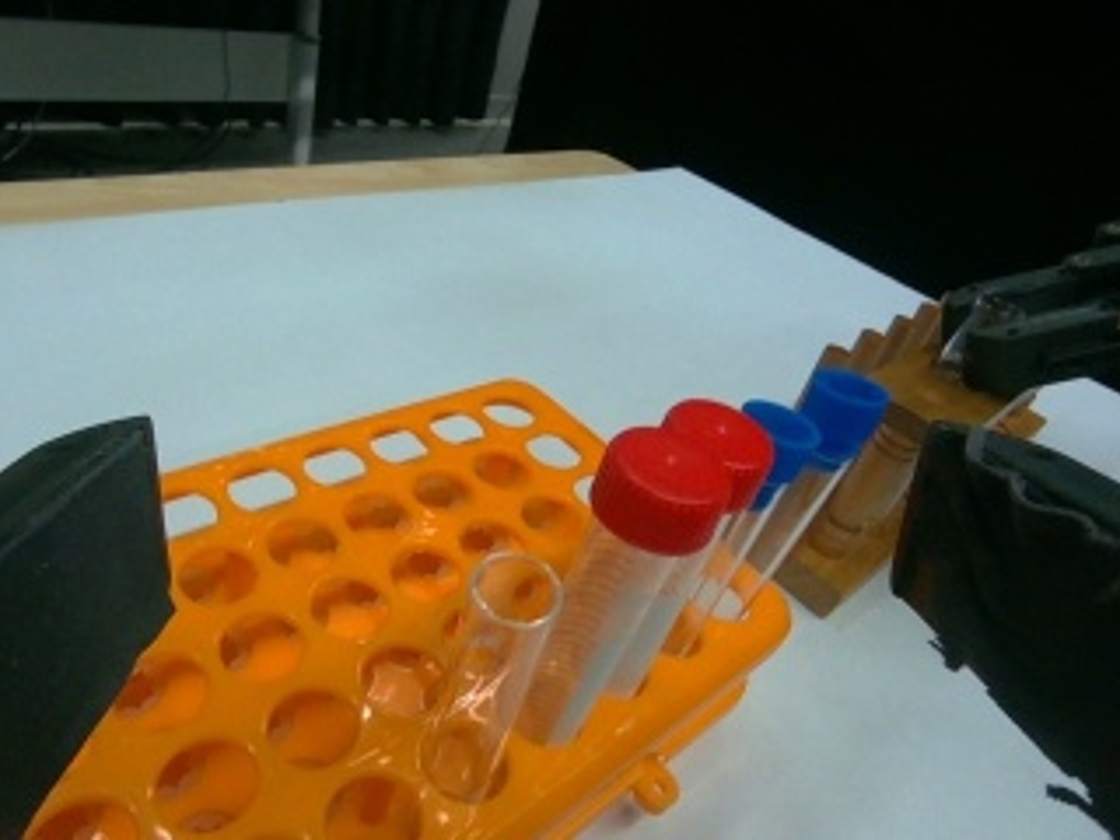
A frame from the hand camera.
**Question:** If this photo were printed as a transparency, would the orange rack at (337, 523) appear on the left or right when viewed face-up?
**Answer:** Left.

**Question:** Is the blue cap at (841, 404) lost if only the right half of the frame is kept?
**Answer:** No.

